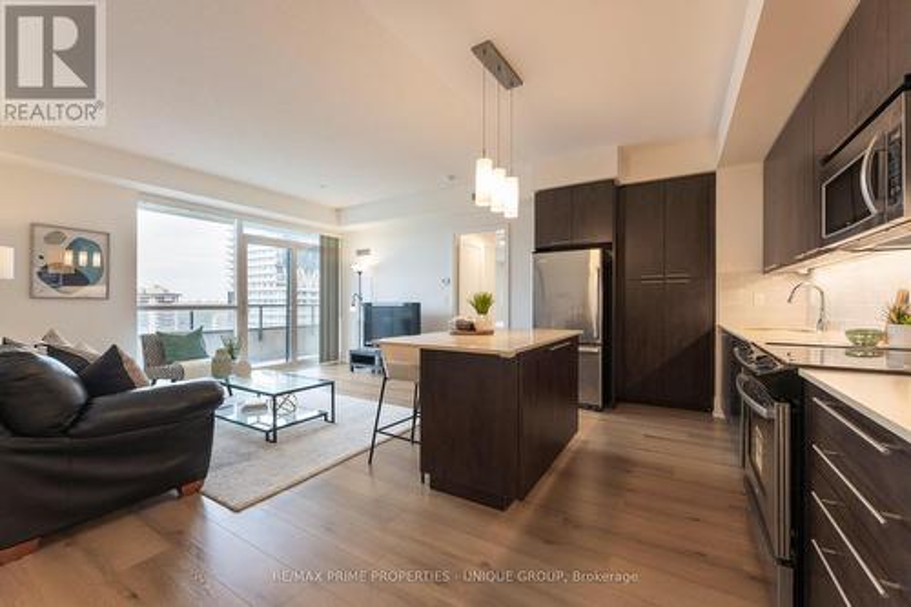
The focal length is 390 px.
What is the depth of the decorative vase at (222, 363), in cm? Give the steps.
Edges: (222, 348), (222, 379)
Physical span ≈ 29.3 cm
Apparent span = 379 - 348 = 31 px
Depth = focal length * physical span / apparent span = 390 * 29.3 / 31 = 368.6 cm
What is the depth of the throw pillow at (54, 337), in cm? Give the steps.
Edges: (47, 329), (70, 345)
Physical span ≈ 17.4 cm
Apparent span = sqrt((70 - 47)^2 + (345 - 329)^2) = 28 px
Depth = focal length * physical span / apparent span = 390 * 17.4 / 28 = 242.4 cm
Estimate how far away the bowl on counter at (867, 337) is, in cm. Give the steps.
Edges: (845, 335), (884, 335)
Physical span ≈ 19.8 cm
Apparent span = 884 - 845 = 39 px
Depth = focal length * physical span / apparent span = 390 * 19.8 / 39 = 198.0 cm
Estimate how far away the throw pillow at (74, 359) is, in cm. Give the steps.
Edges: (45, 345), (95, 360)
Physical span ≈ 29.5 cm
Apparent span = sqrt((95 - 45)^2 + (360 - 345)^2) = 52 px
Depth = focal length * physical span / apparent span = 390 * 29.5 / 52 = 221.2 cm
